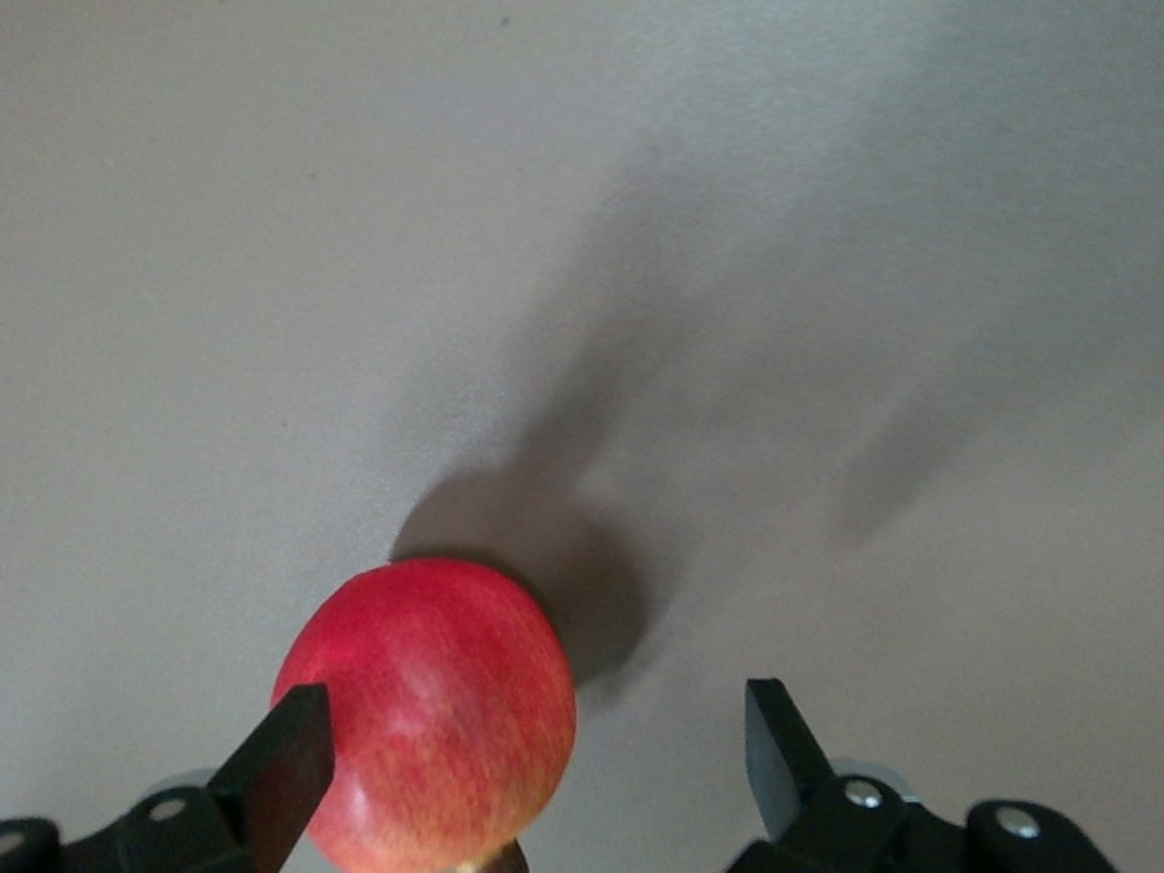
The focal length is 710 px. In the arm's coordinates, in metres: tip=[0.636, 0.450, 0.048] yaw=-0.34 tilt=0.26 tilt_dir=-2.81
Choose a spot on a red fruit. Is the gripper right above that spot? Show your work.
Red fruit: at (439, 659)
Where the gripper would land: (540, 695)
Gap right in the picture ≈ -0.019 m
Gap up in the picture ≈ 0.015 m
Picture right, in the arm's axes = (cos(yaw), sin(yaw)) = (cos(-0.34), sin(-0.34)) = (0.943, -0.333)
Picture up, in the arm's axes = (-sin(yaw), cos(yaw)) = (0.333, 0.943)
Move = gap right × picture right + gap up × picture up = -0.019 × (0.943, -0.333) + 0.015 × (0.333, 0.943) = (-0.013, 0.020) m
New position = tip + move = (0.636, 0.450) + (-0.013, 0.020) = (0.623, 0.470) m
Length of the move = √((-0.013)² + 0.020²) = 0.024 m
Lined up (within 0.02 m)? 0.024 ≥ 0.02, so no
